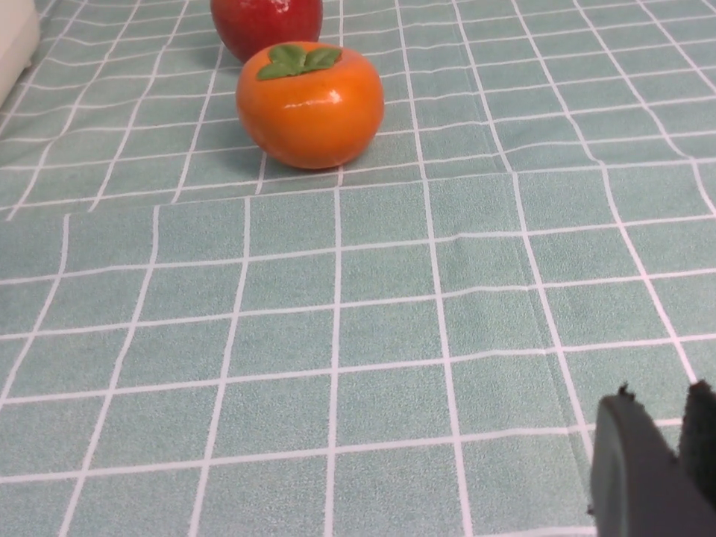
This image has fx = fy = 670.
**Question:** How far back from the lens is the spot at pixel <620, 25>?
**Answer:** About 52 cm

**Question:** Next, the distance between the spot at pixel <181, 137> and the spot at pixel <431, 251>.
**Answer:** About 22 cm

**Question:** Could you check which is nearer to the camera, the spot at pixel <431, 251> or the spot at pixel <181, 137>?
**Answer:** The spot at pixel <431, 251>

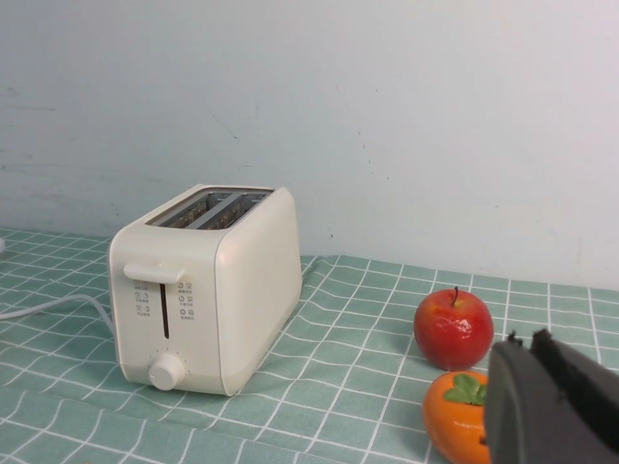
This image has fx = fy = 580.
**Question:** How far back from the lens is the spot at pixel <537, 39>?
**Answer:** About 75 cm

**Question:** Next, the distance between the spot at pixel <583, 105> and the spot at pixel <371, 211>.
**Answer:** About 32 cm

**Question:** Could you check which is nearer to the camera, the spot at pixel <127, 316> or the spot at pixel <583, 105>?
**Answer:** The spot at pixel <127, 316>

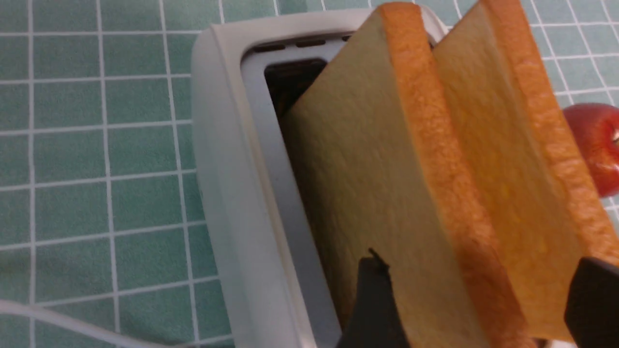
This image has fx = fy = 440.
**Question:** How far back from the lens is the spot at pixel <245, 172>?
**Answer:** About 17 cm

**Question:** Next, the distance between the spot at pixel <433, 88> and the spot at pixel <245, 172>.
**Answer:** About 8 cm

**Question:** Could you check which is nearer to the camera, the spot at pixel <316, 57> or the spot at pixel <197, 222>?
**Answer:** The spot at pixel <316, 57>

